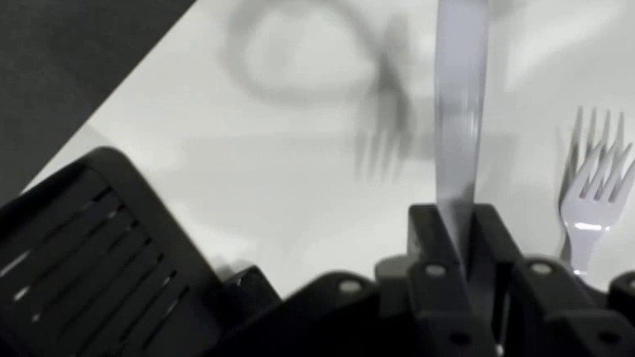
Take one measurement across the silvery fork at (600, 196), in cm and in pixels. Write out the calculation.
Real size ≈ 2.6 cm
Opposite edges: (566, 188), (625, 202)
Size in pixels = √((625 − 566)² + (202 − 188)²) = 61 px
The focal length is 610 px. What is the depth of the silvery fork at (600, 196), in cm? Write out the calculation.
Distance = focal length × real size / size in pixels = 610 × 2.6 / 61 = 26.0 cm
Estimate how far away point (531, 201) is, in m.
0.27
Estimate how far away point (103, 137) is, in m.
0.30
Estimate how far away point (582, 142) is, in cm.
25.6
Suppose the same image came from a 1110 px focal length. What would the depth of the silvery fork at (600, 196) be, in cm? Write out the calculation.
Distance = focal length × real size / size in pixels = 1110 × 2.6 / 61 = 47.3 cm
